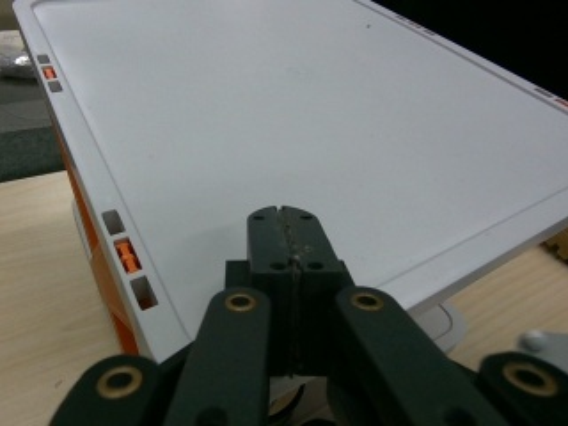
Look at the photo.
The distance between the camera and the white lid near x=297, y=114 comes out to 17.1 centimeters.
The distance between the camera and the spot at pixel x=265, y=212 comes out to 9.8 centimeters.
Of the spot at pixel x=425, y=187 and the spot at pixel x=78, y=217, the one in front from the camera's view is the spot at pixel x=425, y=187.
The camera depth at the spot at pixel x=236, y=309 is 6.7 centimeters.
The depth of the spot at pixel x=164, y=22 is 21.7 centimeters.
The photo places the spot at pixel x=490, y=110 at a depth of 20.1 centimeters.
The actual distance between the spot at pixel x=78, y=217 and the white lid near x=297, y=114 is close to 23.0 centimeters.
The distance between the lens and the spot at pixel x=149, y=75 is 17.4 centimeters.
